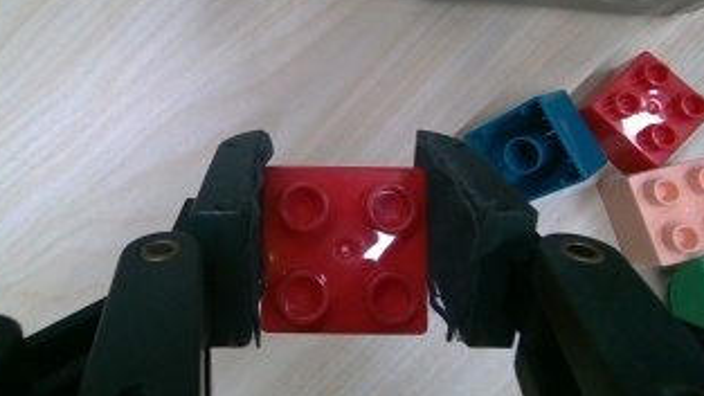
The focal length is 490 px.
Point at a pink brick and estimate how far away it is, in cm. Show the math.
Location: (673, 210)
Endpoints: (661, 168), (687, 259)
Size in the image = √((687 - 661)² + (259 - 168)²) = 95 px
Actual size ≈ 3.1 cm
Distance from the camera = focal length · actual size / size in the image = 490 · 3.1 / 95 = 16.0 cm
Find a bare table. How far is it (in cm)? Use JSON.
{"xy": [28, 48], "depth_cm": 20.7}
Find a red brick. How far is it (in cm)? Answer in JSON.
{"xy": [340, 250], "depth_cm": 9.4}
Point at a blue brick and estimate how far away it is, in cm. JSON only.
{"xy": [534, 147], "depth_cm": 17.6}
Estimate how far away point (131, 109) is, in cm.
20.0
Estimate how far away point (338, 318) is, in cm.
9.2
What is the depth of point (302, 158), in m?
0.194
